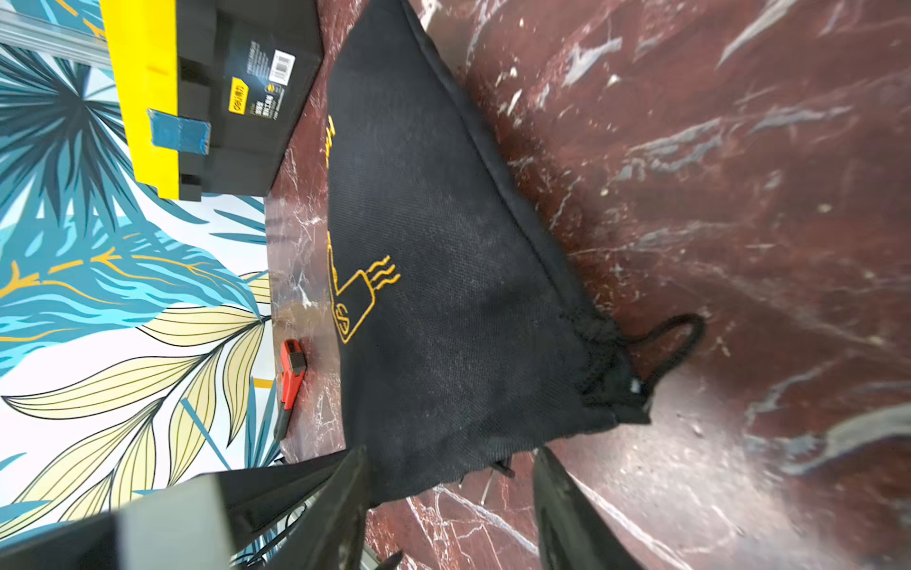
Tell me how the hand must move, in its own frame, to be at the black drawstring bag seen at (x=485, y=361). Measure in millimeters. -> right 15 millimeters; up 0 millimeters; forward 43 millimeters
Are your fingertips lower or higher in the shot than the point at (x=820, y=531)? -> higher
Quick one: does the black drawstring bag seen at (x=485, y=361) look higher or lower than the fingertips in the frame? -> higher
